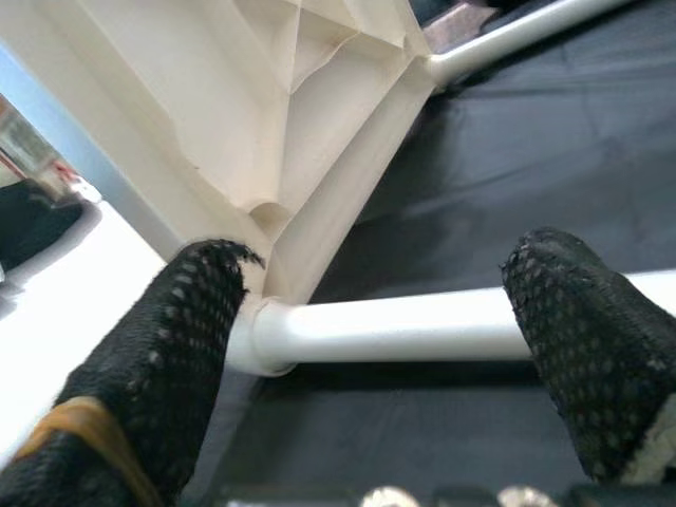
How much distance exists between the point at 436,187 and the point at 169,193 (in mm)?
237

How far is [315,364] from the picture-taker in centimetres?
27.6

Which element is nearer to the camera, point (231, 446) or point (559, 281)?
point (559, 281)

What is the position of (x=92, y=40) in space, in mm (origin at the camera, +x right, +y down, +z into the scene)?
(-130, -109, 222)

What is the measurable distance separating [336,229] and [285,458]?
0.192 meters

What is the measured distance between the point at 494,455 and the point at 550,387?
0.113 metres

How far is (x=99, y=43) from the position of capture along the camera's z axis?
22.3cm

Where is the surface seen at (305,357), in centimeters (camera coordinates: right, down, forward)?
(-2.0, 6.2, 24.5)

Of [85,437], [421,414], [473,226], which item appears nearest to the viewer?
[85,437]

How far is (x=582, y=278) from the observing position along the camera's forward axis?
0.073 m

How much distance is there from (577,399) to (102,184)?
24.3 centimetres

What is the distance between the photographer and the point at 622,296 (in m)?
0.067

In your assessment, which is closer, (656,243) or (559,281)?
(559,281)

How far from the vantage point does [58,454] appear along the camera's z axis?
5.5 centimetres

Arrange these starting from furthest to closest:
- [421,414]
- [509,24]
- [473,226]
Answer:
[509,24] → [473,226] → [421,414]

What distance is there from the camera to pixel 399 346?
212 mm

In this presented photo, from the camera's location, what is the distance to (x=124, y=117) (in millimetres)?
232

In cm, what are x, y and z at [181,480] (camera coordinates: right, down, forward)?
(-2.5, 3.7, 6.7)

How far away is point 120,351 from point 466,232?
281 millimetres

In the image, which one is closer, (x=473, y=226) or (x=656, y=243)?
(x=656, y=243)

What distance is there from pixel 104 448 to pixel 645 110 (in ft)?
1.243

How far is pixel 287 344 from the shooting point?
24.4cm

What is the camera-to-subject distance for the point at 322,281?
35.4 centimetres
